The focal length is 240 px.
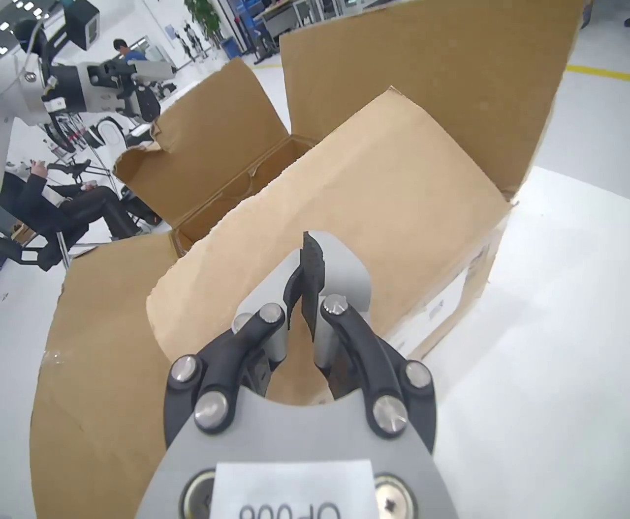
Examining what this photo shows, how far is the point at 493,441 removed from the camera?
7.62 inches

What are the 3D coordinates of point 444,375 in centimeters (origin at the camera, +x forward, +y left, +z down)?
(23.9, -14.6, 12.8)

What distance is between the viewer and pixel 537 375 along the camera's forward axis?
0.680 ft

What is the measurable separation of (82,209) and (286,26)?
4.948 m

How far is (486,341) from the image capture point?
0.242m

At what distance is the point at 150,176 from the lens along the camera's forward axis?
0.299 m

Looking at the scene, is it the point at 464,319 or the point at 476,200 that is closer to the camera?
the point at 476,200

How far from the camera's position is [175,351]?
0.495ft

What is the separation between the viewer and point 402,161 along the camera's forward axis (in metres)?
0.162

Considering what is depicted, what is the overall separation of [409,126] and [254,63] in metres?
5.828

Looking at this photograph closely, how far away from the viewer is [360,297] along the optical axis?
0.311 ft

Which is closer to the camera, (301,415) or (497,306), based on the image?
(301,415)

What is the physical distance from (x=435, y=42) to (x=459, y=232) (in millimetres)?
125

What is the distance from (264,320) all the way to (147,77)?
1.183 ft

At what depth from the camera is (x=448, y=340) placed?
256 mm

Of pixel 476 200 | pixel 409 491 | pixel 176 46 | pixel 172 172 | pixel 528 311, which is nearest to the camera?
pixel 409 491

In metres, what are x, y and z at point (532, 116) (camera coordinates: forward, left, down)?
(0.116, -0.125, -0.075)

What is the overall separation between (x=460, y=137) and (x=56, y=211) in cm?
227.2

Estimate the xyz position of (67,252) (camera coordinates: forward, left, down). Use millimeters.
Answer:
(1605, 1692, -6)

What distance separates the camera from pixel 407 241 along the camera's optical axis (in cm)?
15.4

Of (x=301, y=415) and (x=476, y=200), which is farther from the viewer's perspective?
(x=476, y=200)

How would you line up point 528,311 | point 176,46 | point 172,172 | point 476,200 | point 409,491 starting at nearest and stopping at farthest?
point 409,491
point 476,200
point 528,311
point 172,172
point 176,46

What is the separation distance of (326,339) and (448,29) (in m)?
0.192
